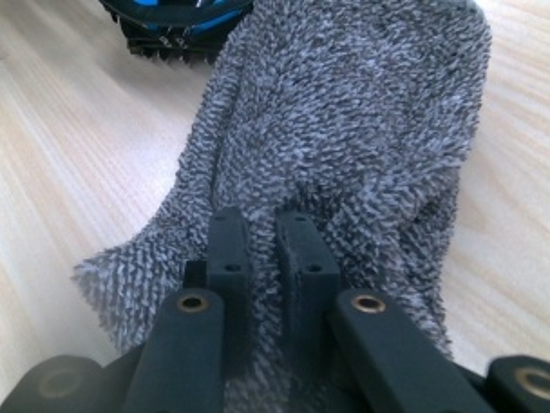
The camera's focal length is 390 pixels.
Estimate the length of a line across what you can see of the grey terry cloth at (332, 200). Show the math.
Real size: about 7.4 cm
Edges: (199, 112), (438, 271)
Apparent size = sqrt((438 - 199)^2 + (271 - 112)^2) = 287 px
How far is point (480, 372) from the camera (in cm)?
10.8
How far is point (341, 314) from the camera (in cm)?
6.3
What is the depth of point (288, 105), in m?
0.096
